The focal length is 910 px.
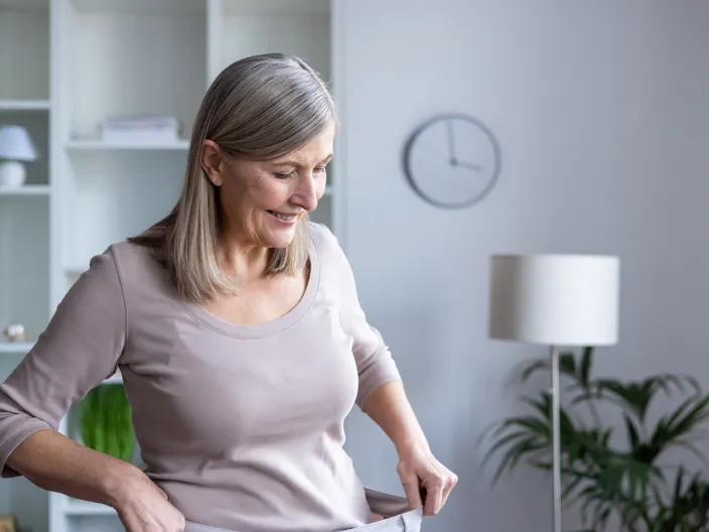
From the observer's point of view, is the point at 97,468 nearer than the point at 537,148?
Yes

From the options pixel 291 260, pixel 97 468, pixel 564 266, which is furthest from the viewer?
pixel 564 266

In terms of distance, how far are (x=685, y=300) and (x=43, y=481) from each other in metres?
2.91

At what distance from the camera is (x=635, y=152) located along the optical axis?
11.4 ft

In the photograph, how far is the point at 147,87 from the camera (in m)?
3.53

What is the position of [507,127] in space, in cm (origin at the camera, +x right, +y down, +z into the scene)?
(59, -54, 350)

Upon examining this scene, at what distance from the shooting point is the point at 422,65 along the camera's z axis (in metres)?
3.49

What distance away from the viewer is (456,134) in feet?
11.3

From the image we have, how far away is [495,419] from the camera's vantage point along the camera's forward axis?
3470 mm

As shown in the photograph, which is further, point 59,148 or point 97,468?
point 59,148

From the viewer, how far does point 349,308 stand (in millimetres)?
1332

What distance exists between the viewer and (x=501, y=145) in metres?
3.50

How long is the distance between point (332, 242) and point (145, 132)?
2067mm

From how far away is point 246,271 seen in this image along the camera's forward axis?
1.23 m

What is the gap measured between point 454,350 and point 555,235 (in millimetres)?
591

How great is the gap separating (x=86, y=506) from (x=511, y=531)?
157 centimetres

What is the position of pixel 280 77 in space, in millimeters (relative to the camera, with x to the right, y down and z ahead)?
(-90, -231, 1119)

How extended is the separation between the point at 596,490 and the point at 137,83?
7.33ft

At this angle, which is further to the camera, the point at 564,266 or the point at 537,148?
the point at 537,148

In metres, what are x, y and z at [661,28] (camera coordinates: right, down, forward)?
(1.20, -0.93, 3.50)

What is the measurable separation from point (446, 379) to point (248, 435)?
94.3 inches

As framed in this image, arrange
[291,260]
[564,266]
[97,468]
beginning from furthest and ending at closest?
[564,266] → [291,260] → [97,468]

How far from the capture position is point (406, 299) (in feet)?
11.4
